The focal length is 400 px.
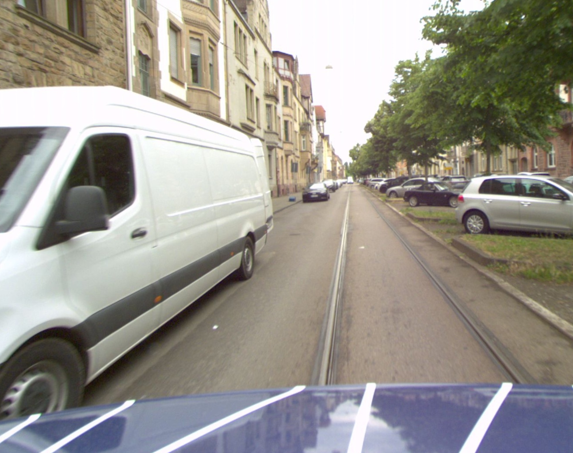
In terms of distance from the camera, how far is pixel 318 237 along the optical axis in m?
11.9

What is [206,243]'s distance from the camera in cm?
525

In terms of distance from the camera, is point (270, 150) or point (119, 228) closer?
point (119, 228)

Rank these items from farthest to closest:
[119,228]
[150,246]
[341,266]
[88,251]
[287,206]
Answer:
[287,206] > [341,266] > [150,246] > [119,228] > [88,251]

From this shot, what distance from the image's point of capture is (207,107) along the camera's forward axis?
17.9 meters

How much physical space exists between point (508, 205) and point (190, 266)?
272 inches

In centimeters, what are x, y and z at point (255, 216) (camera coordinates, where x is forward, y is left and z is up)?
(757, 48, 21)

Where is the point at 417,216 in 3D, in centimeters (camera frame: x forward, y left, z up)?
(1389, -475, 32)

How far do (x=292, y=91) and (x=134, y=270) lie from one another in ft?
134

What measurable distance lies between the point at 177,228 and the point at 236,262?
72.8 inches

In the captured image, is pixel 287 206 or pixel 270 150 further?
pixel 270 150

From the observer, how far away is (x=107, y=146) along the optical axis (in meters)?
3.67

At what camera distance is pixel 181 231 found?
465 centimetres

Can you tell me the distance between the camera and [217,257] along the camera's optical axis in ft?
18.6

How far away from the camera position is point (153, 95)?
14665mm

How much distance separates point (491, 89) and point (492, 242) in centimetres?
382

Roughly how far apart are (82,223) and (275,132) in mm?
30644

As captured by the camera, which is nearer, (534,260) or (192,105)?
(534,260)

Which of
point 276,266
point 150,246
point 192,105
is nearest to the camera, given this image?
point 150,246

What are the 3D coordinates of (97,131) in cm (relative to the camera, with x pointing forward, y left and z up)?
(360, 147, 79)

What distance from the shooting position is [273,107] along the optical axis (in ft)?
107

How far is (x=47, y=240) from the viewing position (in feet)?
9.34

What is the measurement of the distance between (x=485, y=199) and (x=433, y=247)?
5.74ft
